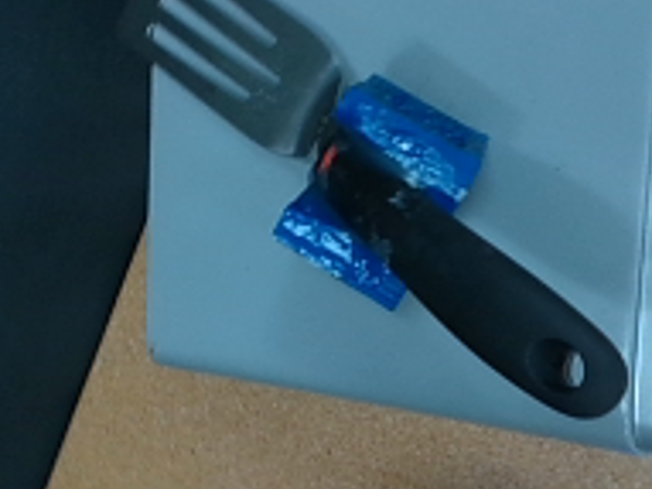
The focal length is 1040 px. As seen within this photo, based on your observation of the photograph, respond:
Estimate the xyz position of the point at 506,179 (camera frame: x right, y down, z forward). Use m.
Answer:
(0.054, -0.020, 0.311)

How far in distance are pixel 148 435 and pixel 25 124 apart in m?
0.24

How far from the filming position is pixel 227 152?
14.02 inches

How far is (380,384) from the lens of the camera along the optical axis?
34.0 cm

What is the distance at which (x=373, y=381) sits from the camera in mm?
340

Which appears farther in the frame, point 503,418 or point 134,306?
point 134,306

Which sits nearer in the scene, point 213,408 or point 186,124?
point 186,124

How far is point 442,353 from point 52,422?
46.7 centimetres

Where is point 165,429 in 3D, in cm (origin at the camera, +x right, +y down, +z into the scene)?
(-10.5, 12.1, 69.4)

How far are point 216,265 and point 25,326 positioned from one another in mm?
325

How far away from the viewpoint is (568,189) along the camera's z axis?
30.3 cm

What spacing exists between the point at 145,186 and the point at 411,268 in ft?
1.41

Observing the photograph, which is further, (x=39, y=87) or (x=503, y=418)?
(x=39, y=87)

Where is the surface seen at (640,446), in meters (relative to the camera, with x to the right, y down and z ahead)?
(0.092, 0.059, 0.303)

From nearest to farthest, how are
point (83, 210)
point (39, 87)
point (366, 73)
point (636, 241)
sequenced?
point (636, 241) < point (366, 73) < point (39, 87) < point (83, 210)

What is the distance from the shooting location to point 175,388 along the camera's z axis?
0.69 m

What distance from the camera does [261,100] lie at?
1.125ft

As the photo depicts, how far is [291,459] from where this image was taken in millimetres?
650

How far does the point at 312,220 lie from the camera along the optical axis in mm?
290

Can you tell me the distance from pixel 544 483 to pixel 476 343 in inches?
13.43

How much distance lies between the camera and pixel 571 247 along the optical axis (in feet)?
1.00

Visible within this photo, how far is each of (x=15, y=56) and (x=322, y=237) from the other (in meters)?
0.31

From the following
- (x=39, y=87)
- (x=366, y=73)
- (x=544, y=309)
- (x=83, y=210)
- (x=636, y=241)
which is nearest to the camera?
(x=544, y=309)
